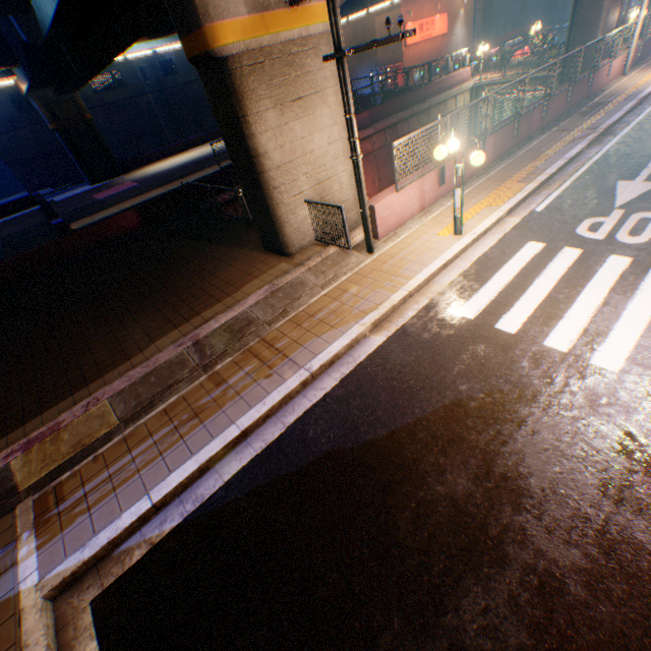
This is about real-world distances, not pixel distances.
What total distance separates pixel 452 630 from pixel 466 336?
13.5 feet

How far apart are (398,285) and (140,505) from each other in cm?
603

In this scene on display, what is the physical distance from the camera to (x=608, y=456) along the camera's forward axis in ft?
12.8

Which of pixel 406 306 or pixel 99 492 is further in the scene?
pixel 406 306

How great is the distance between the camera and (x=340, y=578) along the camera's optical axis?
359 cm

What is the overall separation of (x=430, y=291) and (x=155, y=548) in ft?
21.3

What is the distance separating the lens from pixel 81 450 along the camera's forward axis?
554 centimetres

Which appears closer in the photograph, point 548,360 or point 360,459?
point 360,459

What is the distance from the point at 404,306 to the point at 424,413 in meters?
2.65

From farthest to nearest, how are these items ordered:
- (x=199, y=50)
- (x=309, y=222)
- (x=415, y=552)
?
(x=309, y=222) > (x=199, y=50) > (x=415, y=552)

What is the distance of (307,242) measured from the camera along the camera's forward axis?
9.26m

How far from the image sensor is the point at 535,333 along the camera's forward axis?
5586 millimetres

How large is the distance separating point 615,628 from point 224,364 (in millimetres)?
6131

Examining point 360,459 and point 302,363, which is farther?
point 302,363

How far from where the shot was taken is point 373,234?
8.97 meters

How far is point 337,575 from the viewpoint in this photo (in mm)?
3613

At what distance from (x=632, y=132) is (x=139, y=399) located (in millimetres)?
17268

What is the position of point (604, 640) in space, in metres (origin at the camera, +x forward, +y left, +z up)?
(2.83, -2.42, -2.73)

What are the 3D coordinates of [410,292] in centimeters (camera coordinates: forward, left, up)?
(700, -183, 71)

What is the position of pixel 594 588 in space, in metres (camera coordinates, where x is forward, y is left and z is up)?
(3.08, -2.55, -2.49)

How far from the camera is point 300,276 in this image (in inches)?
319

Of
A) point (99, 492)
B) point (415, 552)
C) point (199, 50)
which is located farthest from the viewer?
point (199, 50)

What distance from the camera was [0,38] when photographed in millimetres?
17219
